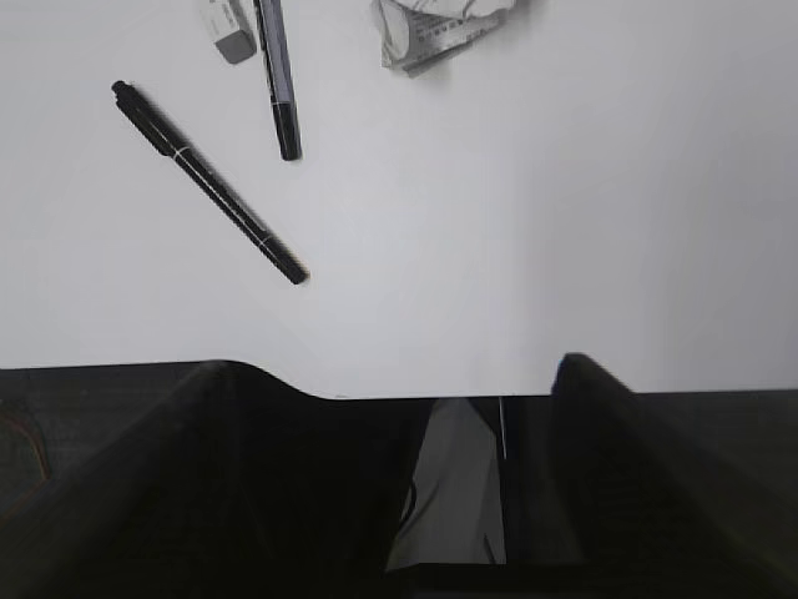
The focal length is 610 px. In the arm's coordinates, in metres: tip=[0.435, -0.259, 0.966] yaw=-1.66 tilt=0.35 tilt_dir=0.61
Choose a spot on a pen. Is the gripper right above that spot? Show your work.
Pen: at (131, 102)
Going straight down, the gripper lands at: (474, 270)
Error right in the picture ~ -0.172 m
Error up in the picture ~ 0.081 m
Picture right, in the arm's axes = (cos(yaw), sin(yaw)) = (cos(-1.66), sin(-1.66)) = (-0.089, -0.996)
Picture up, in the arm's axes = (-sin(yaw), cos(yaw)) = (0.996, -0.089)
Move = error right * picture right + error up * picture up = -0.172 * (-0.089, -0.996) + 0.081 * (0.996, -0.089) = (0.096, 0.164) m
Target = tip + move = (0.435, -0.259) + (0.096, 0.164) = (0.531, -0.095) m
Length of the move = sqrt(0.096**2 + 0.164**2) = 0.190 m
Lined up (within 0.02 m)? 0.190 >= 0.02, so no
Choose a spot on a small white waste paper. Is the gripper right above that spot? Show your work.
Small white waste paper: at (422, 31)
Going straight down, the gripper lands at: (474, 270)
Error right in the picture ~ -0.026 m
Error up in the picture ~ 0.109 m
Picture right, in the arm's axes = (cos(yaw), sin(yaw)) = (cos(-1.66), sin(-1.66)) = (-0.089, -0.996)
Picture up, in the arm's axes = (-sin(yaw), cos(yaw)) = (0.996, -0.089)
Move = error right * picture right + error up * picture up = -0.026 * (-0.089, -0.996) + 0.109 * (0.996, -0.089) = (0.111, 0.016) m
Target = tip + move = (0.435, -0.259) + (0.111, 0.016) = (0.546, -0.243) m
Length of the move = sqrt(0.111**2 + 0.016**2) = 0.112 m
Lined up (within 0.02 m)? 0.112 >= 0.02, so no
